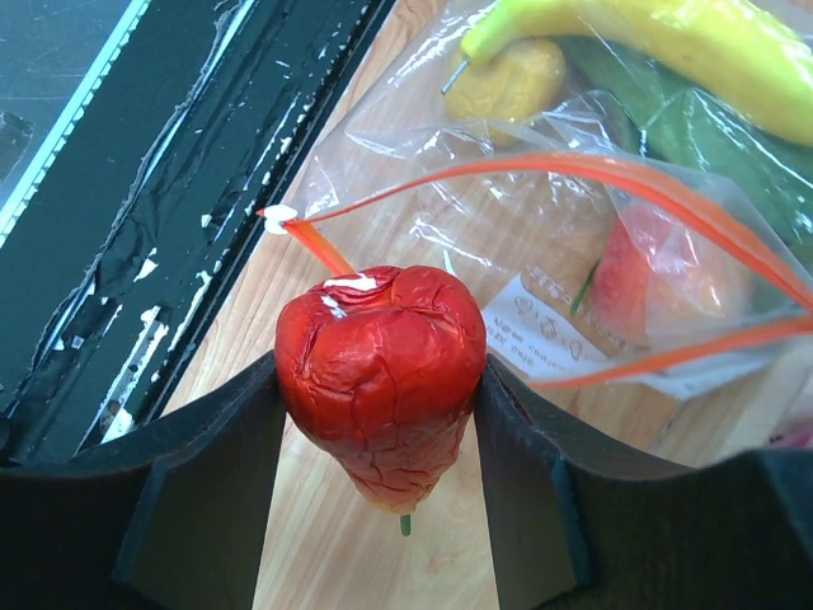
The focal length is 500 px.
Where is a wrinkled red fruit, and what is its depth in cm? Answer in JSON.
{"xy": [379, 352], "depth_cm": 11.1}
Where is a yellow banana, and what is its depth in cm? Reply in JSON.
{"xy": [727, 45], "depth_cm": 20.5}
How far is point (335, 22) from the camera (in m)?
0.30
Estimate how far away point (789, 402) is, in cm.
22.3
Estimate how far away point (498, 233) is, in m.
0.28
